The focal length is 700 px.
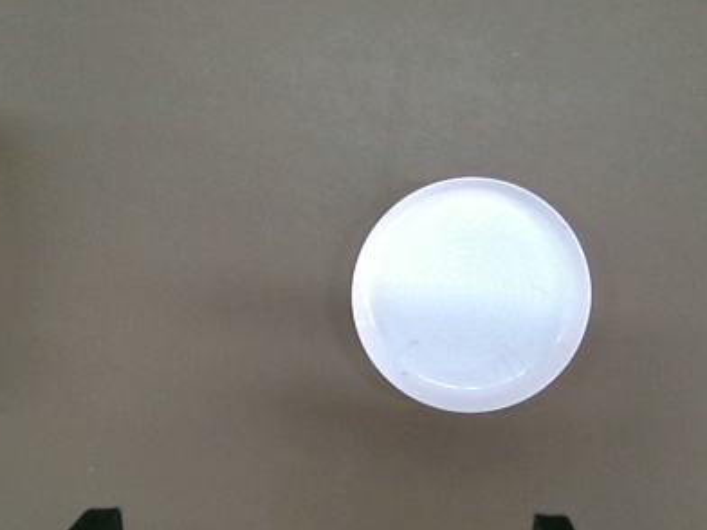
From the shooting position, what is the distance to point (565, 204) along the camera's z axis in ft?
1.777

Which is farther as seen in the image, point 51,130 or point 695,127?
point 51,130

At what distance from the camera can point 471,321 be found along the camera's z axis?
55.4 centimetres

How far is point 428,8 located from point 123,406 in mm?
410

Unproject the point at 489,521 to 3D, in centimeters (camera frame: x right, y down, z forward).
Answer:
(11.4, 21.5, 57.5)

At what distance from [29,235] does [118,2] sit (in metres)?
0.203

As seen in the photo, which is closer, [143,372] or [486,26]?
[486,26]

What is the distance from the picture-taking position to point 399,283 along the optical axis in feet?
1.823

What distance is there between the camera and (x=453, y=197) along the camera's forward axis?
0.541m

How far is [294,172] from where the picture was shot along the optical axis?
560 mm

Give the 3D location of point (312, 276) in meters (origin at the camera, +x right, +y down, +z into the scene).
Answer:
(-0.032, 0.010, 0.568)

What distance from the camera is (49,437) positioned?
0.605m

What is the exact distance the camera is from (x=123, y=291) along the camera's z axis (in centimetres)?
58.5

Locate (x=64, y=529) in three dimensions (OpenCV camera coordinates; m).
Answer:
(-0.253, 0.232, 0.614)

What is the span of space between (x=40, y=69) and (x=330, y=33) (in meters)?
0.237

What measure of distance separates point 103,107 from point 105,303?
16.0cm

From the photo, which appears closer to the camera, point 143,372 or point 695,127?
point 695,127

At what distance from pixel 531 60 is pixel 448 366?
0.814ft

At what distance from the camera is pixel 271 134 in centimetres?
55.9

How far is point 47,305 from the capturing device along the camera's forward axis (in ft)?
1.944

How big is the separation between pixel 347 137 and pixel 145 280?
0.203m
